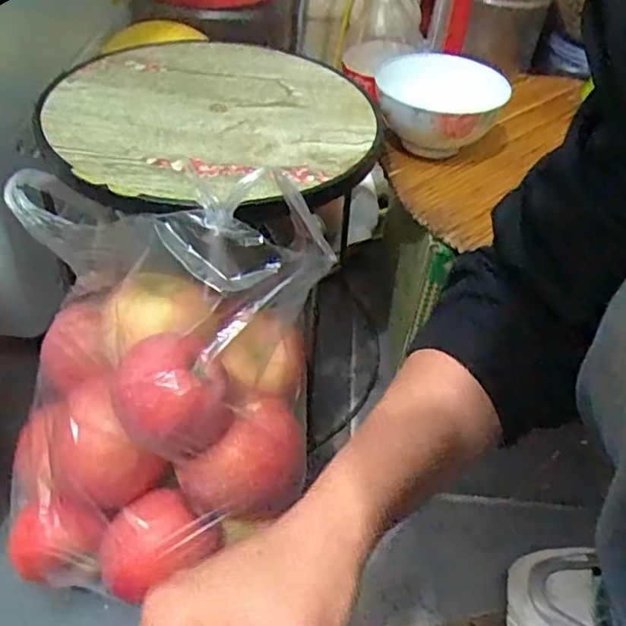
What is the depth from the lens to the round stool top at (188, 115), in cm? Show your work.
Edges: (35, 128), (376, 115)
Real span parallel to the image plane ≈ 28.4 cm
Apparent span = √((376 - 35)² + (128 - 115)²) = 341 px
Focal length ≈ 600 px
Depth = focal length · real span / apparent span = 600 · 28.4 / 341 = 50.0 cm
